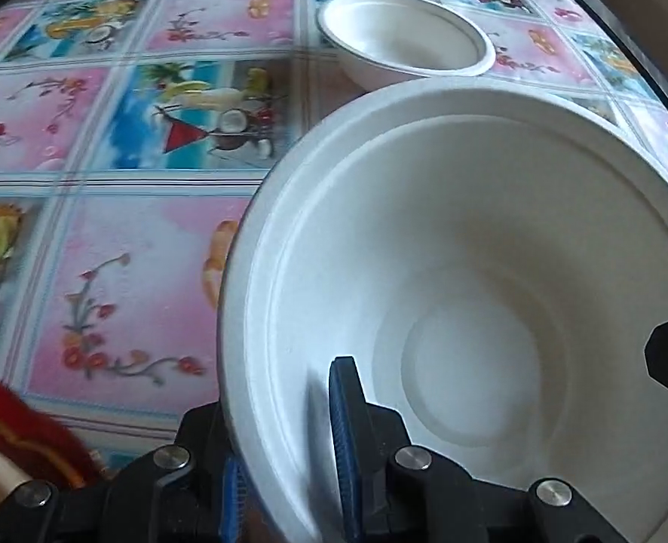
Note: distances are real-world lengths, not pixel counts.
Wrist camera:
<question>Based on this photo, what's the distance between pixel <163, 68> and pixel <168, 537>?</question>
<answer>about 339 millimeters</answer>
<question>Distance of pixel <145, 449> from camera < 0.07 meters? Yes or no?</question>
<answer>no</answer>
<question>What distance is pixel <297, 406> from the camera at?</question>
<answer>about 98 millimeters</answer>
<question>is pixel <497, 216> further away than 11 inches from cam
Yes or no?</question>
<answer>no</answer>
